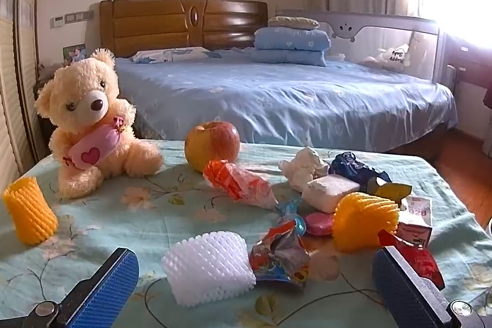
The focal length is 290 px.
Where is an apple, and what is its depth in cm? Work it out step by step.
Location: (212, 144)
Edges: (184, 154), (238, 134)
Size in the image = √((238 - 184)² + (154 - 134)²) = 58 px
Actual size ≈ 9.5 cm
Distance = focal length · actual size / size in the image = 290 · 9.5 / 58 = 47.5 cm
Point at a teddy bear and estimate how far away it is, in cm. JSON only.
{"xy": [93, 123], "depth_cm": 36.8}
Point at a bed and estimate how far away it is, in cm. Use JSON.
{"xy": [290, 95], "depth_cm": 77.0}
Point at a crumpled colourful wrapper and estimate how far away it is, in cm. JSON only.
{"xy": [281, 254], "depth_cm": 27.9}
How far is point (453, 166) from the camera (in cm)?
165.0
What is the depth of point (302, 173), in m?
0.419
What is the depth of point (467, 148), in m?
1.987
